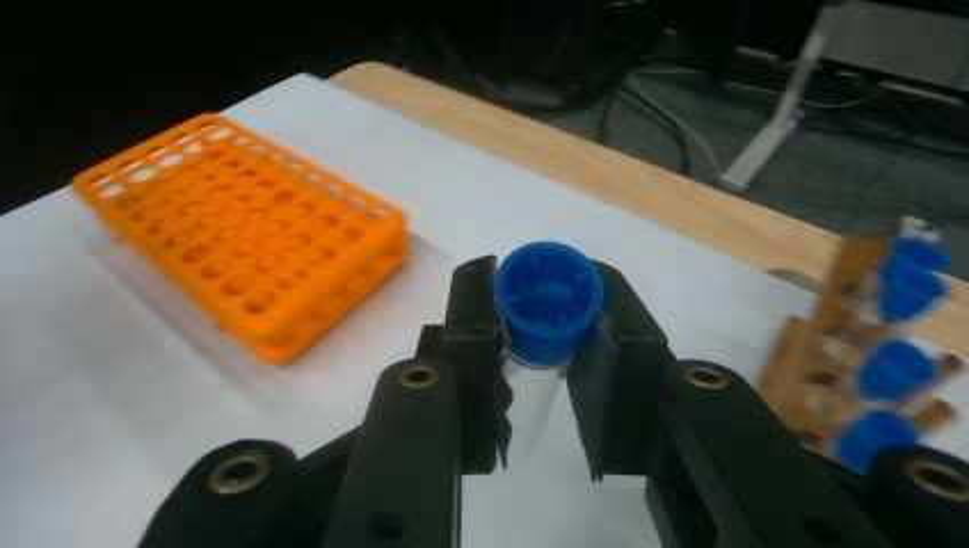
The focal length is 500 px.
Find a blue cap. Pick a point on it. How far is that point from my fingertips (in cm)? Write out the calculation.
Where the fingertips would meet: pixel (522, 311), depth ≈ 11.2 cm
Blue cap: pixel (549, 279), depth ≈ 8.8 cm
Ahead = object depth - fingertip depth = 8.8 - 11.2 = -2.4 cm
Right of the fingertips ≈ 0.3 cm
Down from the fingertips ≈ -0.7 cm
Distance = √(ahead² + right² + down²) = √((-2.4)² + 0.3² + (-0.7)²) = 2.5 cm
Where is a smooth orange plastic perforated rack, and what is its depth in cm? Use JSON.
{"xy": [277, 243], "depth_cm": 31.6}
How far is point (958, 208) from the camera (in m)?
1.28
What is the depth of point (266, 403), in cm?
29.4
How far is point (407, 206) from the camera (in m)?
0.41
